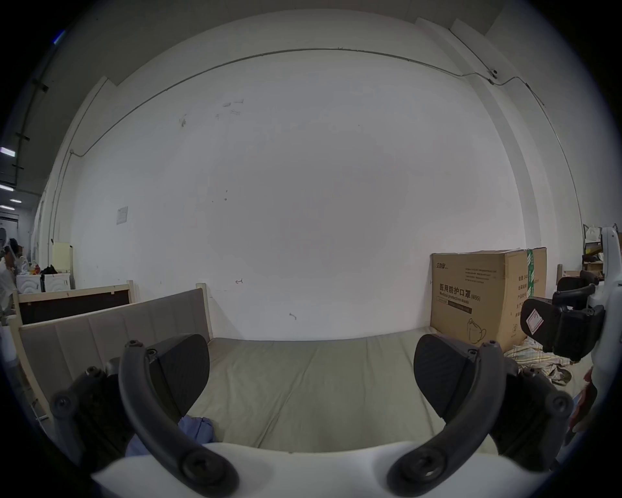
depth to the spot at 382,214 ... 1096 millimetres
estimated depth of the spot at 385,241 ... 1092 millimetres
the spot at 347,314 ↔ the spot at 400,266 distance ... 453 millimetres
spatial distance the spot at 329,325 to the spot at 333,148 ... 1154 millimetres
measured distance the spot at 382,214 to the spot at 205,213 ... 1183 millimetres
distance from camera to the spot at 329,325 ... 1081 millimetres
